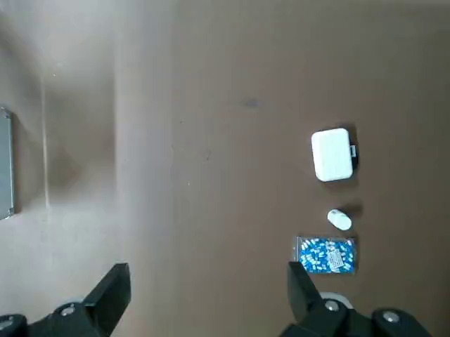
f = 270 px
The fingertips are 466 mm off the tabletop.
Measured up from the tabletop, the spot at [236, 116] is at 0 mm.
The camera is 616 mm above the tabletop.
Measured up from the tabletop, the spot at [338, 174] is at 32 mm.
